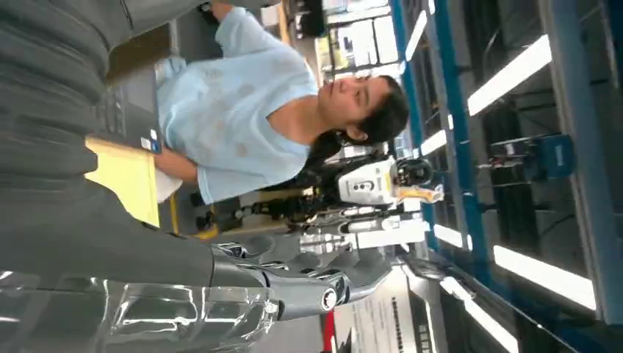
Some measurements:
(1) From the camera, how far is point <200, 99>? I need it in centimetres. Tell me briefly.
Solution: About 92.1cm.
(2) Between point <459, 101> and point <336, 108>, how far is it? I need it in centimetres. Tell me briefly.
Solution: About 262.2cm apart.
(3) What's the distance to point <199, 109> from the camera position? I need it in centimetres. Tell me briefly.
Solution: Approximately 91.7cm.
